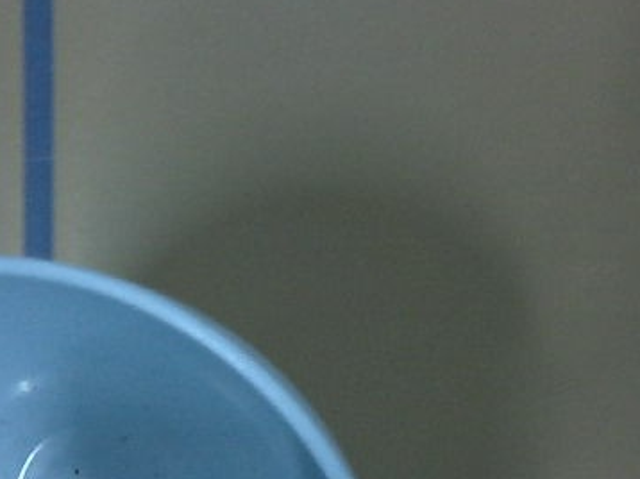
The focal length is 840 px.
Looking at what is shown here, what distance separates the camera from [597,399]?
9.66 inches

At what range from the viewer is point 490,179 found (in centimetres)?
24.4

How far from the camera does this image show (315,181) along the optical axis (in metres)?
0.249

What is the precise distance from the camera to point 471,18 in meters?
0.241

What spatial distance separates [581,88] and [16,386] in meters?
0.170

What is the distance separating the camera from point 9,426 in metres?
0.195

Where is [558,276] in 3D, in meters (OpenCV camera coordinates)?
(0.070, 0.011, 0.244)

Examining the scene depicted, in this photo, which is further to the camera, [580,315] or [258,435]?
[580,315]

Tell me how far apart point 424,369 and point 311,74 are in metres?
0.093

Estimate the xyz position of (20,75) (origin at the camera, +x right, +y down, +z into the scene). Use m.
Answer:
(-0.090, -0.049, 0.255)

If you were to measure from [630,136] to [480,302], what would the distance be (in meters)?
0.063

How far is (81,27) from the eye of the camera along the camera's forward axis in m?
0.252

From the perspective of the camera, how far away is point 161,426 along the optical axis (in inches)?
7.70

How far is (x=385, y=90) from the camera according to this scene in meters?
0.245

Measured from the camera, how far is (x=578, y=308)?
0.244 meters

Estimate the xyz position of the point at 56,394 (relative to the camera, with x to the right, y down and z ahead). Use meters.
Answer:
(-0.062, 0.036, 0.194)

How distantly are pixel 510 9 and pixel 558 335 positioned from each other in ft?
0.309

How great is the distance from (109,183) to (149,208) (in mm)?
14

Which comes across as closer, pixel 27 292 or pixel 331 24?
pixel 27 292

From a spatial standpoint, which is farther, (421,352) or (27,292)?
(421,352)

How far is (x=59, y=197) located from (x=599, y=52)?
6.44 inches
